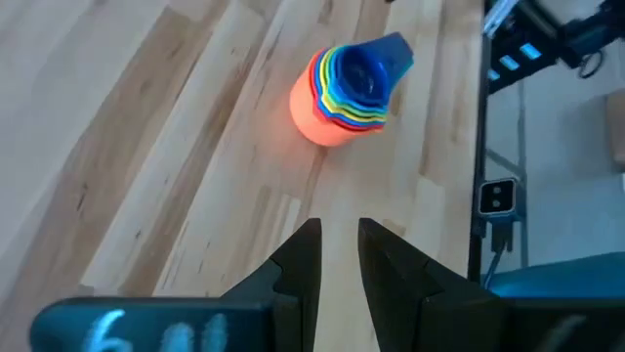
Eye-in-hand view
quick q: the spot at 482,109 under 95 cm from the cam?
Yes
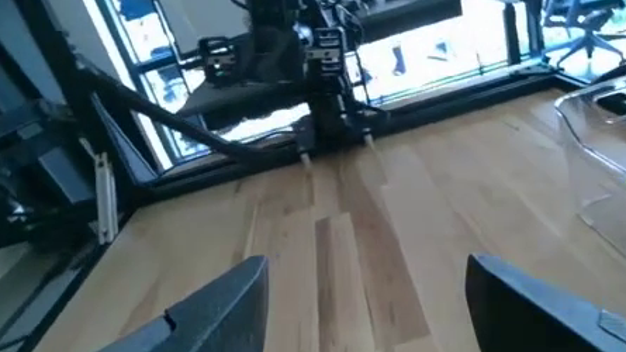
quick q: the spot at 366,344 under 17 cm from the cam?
No
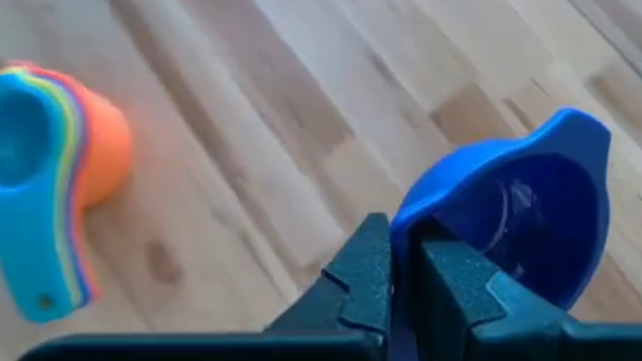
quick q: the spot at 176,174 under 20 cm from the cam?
No
